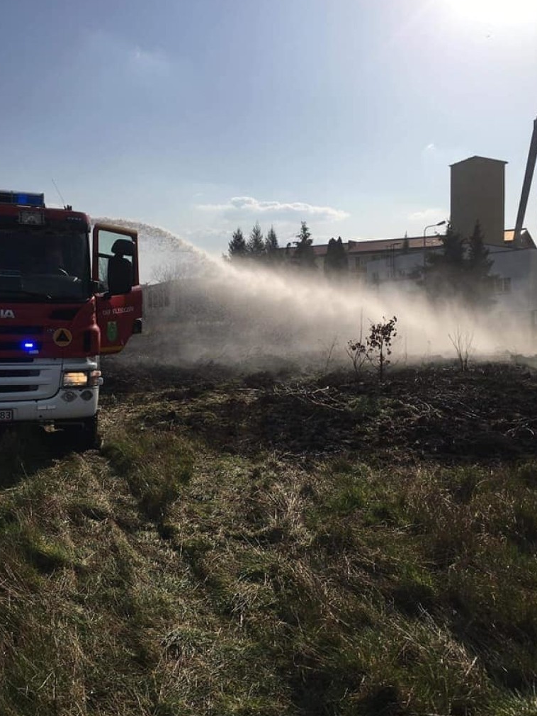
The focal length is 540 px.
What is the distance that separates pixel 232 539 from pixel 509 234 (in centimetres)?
6110

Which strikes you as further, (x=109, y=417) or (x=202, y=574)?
(x=109, y=417)

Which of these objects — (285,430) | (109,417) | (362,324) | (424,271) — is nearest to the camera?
(285,430)

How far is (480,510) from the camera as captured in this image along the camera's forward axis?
4680mm

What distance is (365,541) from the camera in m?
4.27

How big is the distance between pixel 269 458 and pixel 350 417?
91.3 inches

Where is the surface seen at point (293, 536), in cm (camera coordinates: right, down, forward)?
(21, 147, 443)

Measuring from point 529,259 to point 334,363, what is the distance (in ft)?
88.8

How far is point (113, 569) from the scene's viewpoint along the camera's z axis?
12.7ft

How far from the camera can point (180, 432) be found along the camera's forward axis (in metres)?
8.25

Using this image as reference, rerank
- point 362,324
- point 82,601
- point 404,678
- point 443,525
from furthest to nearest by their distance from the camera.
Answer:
point 362,324
point 443,525
point 82,601
point 404,678

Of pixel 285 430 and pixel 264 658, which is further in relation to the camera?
pixel 285 430

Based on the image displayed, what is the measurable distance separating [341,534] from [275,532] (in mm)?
562

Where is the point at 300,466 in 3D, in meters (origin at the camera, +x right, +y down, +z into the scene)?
(0.38, 1.31, 6.50)

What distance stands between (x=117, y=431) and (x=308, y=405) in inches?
128

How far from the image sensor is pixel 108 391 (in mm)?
12417

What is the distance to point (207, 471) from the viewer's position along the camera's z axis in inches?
250

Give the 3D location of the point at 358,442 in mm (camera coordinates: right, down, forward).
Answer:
(1268, 1188, 7502)

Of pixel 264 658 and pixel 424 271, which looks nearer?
pixel 264 658

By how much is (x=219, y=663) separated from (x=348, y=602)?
0.88m

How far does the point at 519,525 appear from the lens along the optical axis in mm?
4413

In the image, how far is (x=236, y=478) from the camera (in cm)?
607

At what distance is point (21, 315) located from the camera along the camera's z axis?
6.38m
